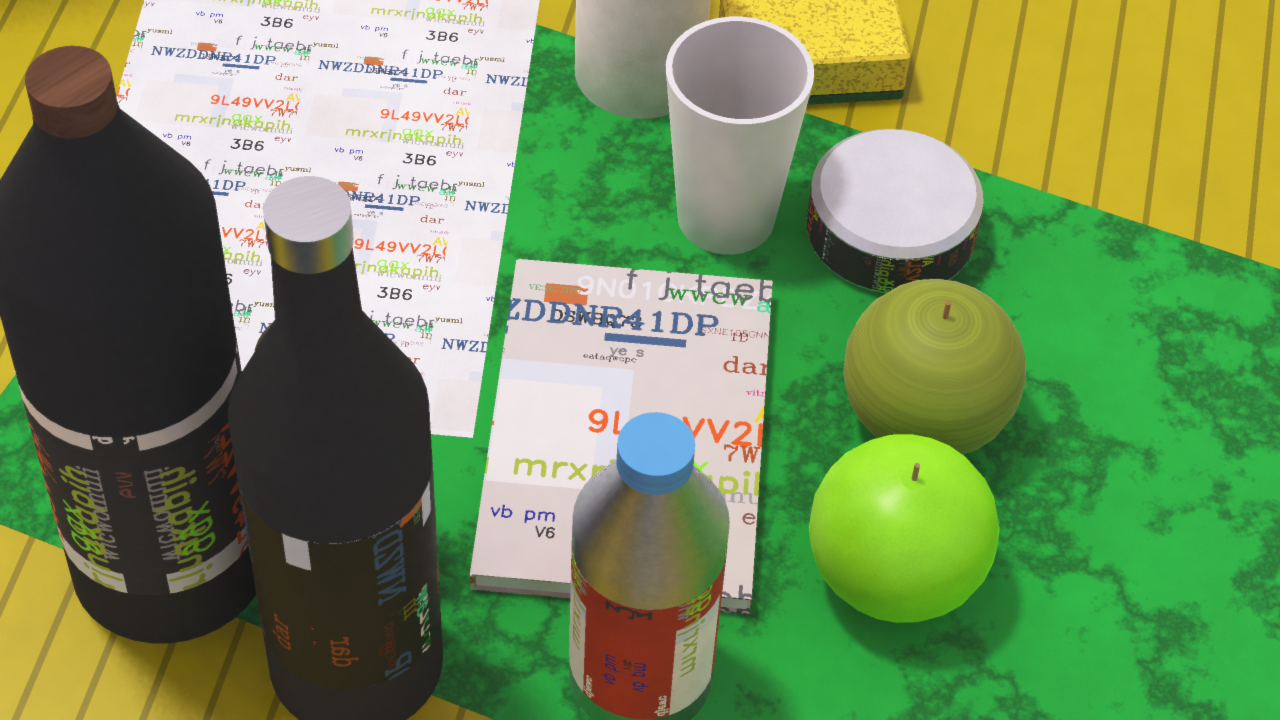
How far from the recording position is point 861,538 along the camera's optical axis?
106.6cm

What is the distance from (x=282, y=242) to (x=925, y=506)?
339 millimetres

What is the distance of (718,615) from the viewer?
40.97 inches

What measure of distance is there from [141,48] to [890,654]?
1.704 ft

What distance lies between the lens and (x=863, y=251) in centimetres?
120.7

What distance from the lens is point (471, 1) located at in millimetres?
1345

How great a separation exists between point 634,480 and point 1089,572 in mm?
278

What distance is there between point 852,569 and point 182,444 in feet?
0.952

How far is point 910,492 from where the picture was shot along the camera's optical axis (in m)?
1.066

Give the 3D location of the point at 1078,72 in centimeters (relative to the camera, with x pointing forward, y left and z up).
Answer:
(132.9, -23.3, 15.3)

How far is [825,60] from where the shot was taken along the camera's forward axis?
128.3 centimetres

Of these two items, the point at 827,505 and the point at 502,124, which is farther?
the point at 502,124

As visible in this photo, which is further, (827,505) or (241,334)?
(241,334)

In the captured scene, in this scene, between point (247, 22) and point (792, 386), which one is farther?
point (247, 22)

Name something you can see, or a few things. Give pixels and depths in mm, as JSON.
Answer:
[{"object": "can", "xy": [893, 209], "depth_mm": 1219}]

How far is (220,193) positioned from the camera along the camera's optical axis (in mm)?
1256

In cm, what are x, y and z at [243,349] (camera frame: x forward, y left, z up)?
(119.7, 19.0, 0.5)

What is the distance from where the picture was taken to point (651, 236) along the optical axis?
1.249m
